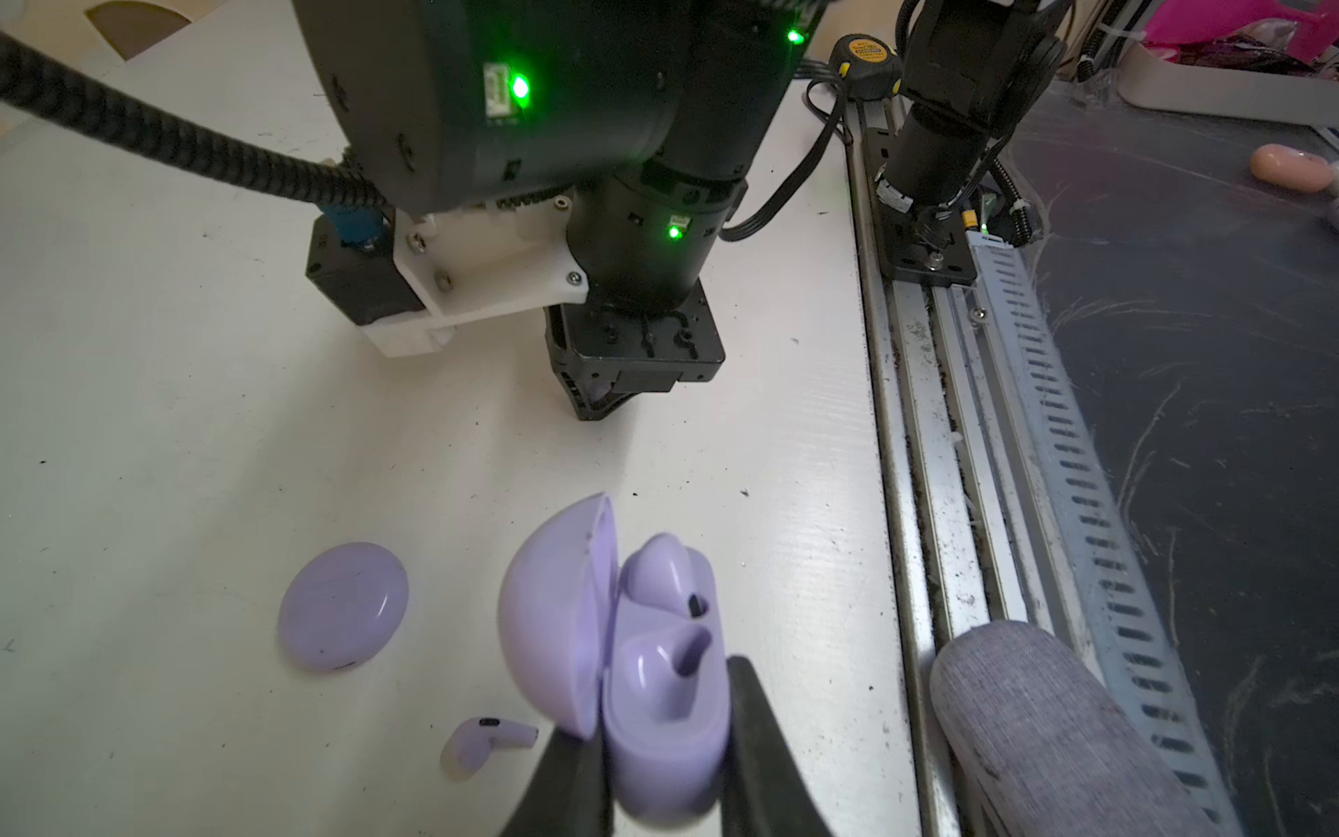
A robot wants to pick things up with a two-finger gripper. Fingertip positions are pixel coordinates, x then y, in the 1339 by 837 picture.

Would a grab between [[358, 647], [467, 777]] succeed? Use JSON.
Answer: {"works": false, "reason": "finger_hits_object"}

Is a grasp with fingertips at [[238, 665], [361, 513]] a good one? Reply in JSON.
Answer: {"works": false, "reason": "slips"}

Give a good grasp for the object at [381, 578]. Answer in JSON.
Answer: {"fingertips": [[296, 696], [405, 531]]}

